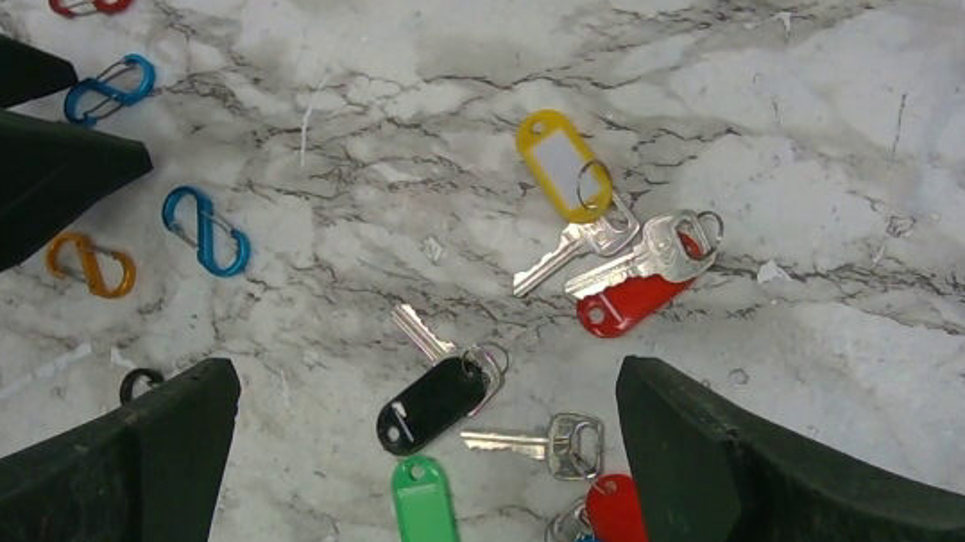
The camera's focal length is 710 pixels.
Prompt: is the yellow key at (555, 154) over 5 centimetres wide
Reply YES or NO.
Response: NO

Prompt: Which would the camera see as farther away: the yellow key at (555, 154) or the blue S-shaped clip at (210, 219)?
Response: the blue S-shaped clip

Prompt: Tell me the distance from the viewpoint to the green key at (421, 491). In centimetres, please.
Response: 26.7 centimetres

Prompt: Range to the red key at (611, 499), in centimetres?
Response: 24.5 centimetres

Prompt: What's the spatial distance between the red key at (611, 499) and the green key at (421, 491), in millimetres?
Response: 71 millimetres

